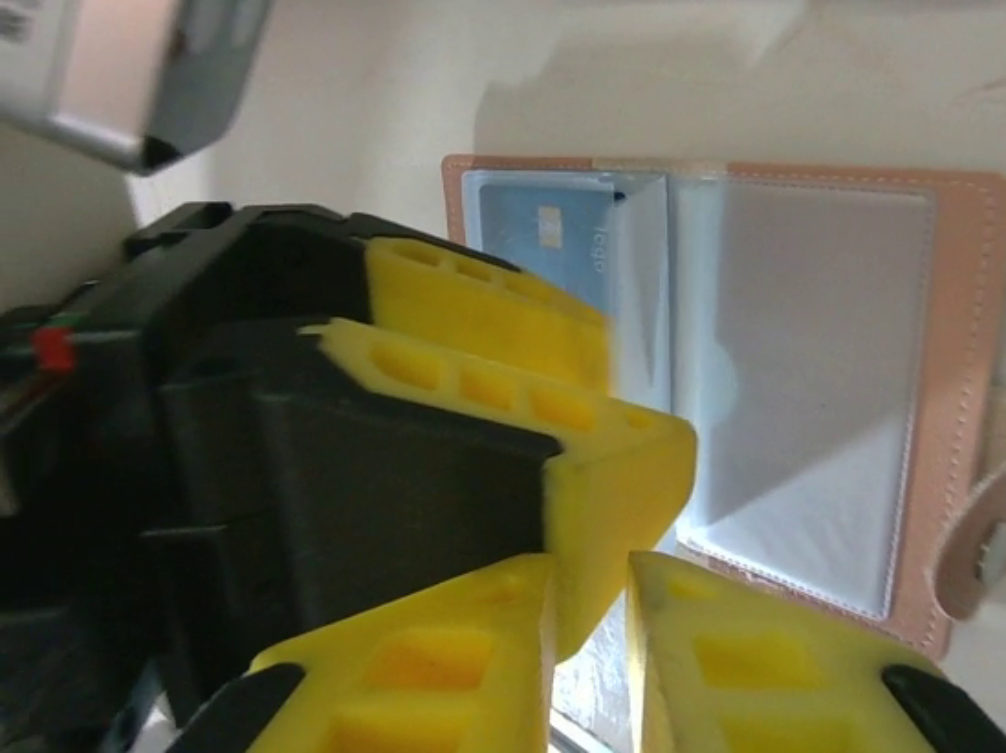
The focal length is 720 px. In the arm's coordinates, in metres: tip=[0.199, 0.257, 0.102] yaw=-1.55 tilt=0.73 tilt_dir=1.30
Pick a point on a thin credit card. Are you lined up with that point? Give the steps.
Thin credit card: at (552, 231)
Going straight down, the gripper lands at: (608, 578)
Gap right in the picture ≈ -0.078 m
Gap up in the picture ≈ 0.032 m
Picture right, in the arm's axes = (cos(yaw), sin(yaw)) = (cos(-1.55), sin(-1.55)) = (0.021, -1.000)
Picture up, in the arm's axes = (-sin(yaw), cos(yaw)) = (1.000, 0.021)
Move = gap right × picture right + gap up × picture up = -0.078 × (0.021, -1.000) + 0.032 × (1.000, 0.021) = (0.030, 0.079) m
Target = tip + move = (0.199, 0.257) + (0.030, 0.079) = (0.229, 0.336) m
Length of the move = √(0.030² + 0.079²) = 0.085 m
Lined up (within 0.02 m)? 0.085 ≥ 0.02, so no
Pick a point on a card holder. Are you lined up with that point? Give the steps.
Card holder: at (873, 482)
Going straight down, the gripper lands at: (608, 578)
Gap right in the picture ≈ 0.007 m
Gap up in the picture ≈ -0.018 m (measured in the arm's xy plane; from this camera angle, the point appears above the landing spot)
Picture right, in the arm's axes = (cos(yaw), sin(yaw)) = (cos(-1.55), sin(-1.55)) = (0.021, -1.000)
Picture up, in the arm's axes = (-sin(yaw), cos(yaw)) = (1.000, 0.021)
Move = gap right × picture right + gap up × picture up = 0.007 × (0.021, -1.000) + (-0.018) × (1.000, 0.021) = (-0.018, -0.007) m
Target = tip + move = (0.199, 0.257) + (-0.018, -0.007) = (0.181, 0.250) m
Length of the move = √((-0.018)² + (-0.007)²) = 0.019 m
Lined up (within 0.02 m)? 0.019 < 0.02, so yes
